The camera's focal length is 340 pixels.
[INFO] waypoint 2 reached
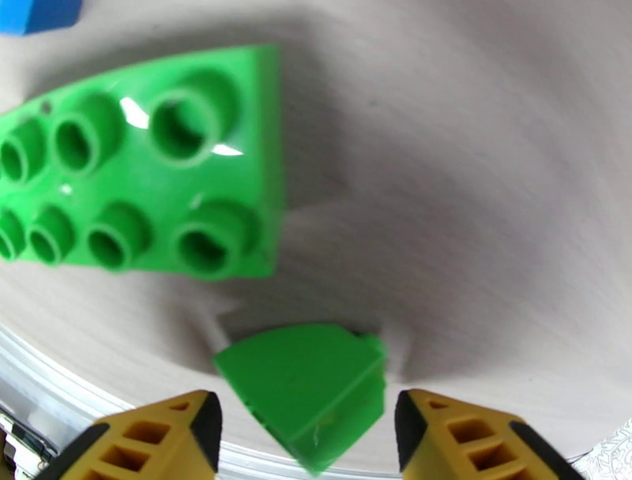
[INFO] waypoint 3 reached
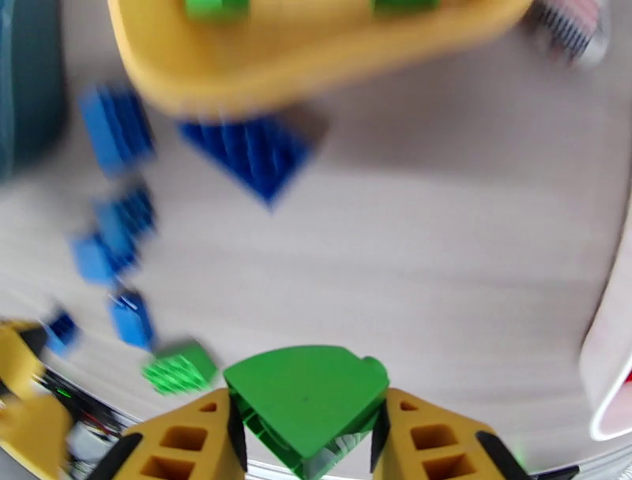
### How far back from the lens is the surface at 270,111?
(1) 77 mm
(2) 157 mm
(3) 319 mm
2

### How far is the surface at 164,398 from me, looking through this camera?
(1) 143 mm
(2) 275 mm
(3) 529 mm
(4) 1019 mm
2

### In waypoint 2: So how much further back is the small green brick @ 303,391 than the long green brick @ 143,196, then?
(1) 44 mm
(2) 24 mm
2

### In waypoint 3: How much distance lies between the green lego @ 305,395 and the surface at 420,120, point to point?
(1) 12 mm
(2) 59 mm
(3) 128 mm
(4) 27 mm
3

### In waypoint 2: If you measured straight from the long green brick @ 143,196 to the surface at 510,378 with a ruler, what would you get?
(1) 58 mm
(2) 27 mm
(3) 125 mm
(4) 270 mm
3

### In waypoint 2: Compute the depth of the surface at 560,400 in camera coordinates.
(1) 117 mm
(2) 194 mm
1

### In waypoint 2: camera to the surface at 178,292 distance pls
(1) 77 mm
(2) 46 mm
1

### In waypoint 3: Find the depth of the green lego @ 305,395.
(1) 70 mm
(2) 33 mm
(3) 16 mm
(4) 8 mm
1

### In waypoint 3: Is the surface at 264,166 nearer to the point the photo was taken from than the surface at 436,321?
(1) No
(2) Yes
2

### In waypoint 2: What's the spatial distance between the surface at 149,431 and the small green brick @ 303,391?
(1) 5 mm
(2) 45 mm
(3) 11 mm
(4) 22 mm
2

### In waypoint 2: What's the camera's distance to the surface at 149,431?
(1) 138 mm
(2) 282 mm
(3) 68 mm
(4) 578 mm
3

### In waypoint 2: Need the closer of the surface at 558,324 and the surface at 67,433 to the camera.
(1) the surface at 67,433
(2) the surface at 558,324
2

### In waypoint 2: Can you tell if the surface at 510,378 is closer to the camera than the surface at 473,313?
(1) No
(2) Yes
1

